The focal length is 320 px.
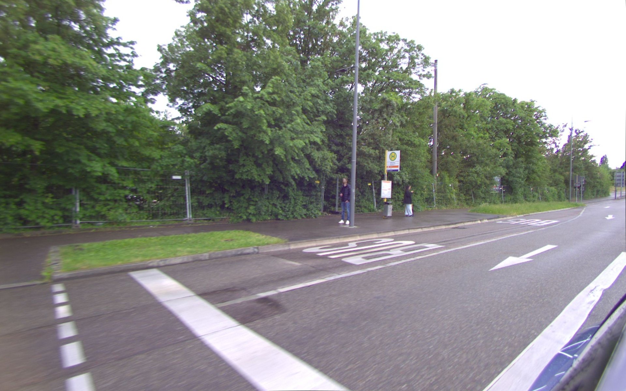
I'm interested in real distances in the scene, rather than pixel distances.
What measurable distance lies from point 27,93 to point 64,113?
7.84ft

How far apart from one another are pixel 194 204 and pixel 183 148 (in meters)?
2.74

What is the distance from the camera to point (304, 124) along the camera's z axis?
13537 millimetres

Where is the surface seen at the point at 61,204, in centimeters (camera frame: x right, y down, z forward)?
(-764, 39, 999)

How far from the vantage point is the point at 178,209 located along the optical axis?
502 inches

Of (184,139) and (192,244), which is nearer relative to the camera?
(192,244)

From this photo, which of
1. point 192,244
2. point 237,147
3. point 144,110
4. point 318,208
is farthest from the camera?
point 318,208

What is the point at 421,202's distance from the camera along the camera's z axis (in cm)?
2263

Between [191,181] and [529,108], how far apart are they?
40318mm

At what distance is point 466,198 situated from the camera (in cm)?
2846

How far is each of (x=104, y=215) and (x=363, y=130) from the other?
1289 centimetres

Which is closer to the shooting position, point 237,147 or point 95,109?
point 95,109

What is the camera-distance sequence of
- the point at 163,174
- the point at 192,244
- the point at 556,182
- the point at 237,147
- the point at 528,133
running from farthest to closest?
the point at 556,182 > the point at 528,133 > the point at 237,147 > the point at 163,174 > the point at 192,244

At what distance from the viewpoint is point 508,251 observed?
8.21 metres

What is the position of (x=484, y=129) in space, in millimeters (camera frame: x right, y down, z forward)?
(19753, -6674, 36283)

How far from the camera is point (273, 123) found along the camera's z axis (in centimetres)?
1369

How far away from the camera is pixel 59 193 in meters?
11.4

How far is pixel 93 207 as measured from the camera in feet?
34.9

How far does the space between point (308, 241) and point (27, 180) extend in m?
8.42

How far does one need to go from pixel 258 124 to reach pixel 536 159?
37.9 metres

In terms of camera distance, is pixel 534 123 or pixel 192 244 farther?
pixel 534 123

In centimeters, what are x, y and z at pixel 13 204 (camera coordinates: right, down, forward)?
(-831, 33, 913)

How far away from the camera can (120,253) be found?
7137mm
